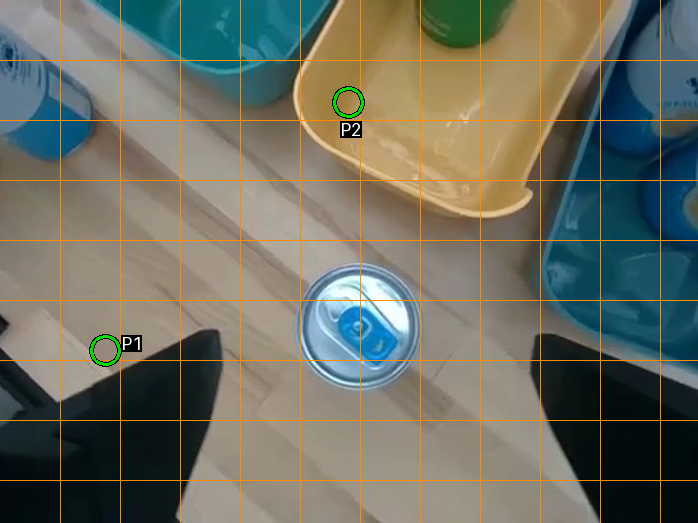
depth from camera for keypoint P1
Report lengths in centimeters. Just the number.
33.2
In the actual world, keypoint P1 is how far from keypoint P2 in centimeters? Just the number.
24.8
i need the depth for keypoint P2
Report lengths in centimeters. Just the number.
32.8
